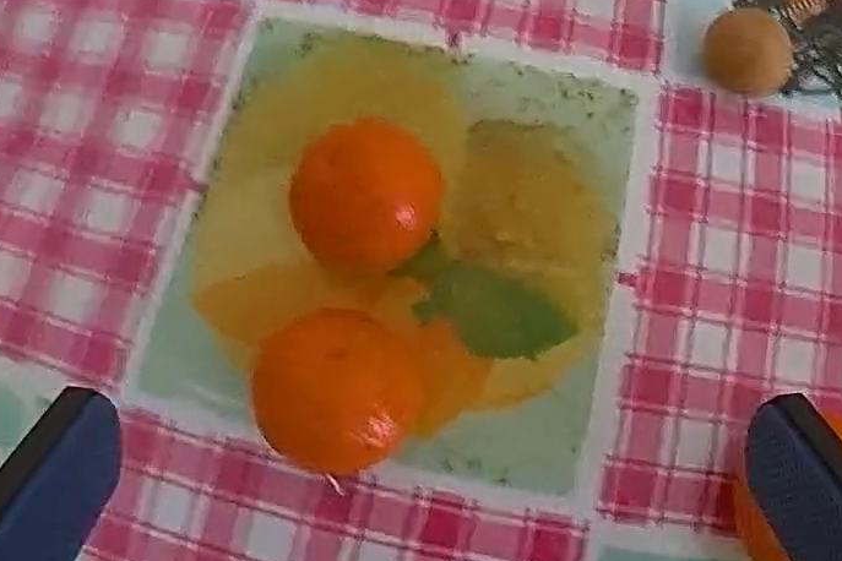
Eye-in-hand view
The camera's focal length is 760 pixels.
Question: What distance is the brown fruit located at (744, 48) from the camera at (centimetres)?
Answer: About 19.3 cm from the camera.

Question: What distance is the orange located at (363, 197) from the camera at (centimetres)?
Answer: About 16.9 cm from the camera.

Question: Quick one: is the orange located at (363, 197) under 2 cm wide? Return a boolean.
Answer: false

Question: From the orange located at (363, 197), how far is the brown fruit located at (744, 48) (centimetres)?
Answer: It's about 11.2 cm.

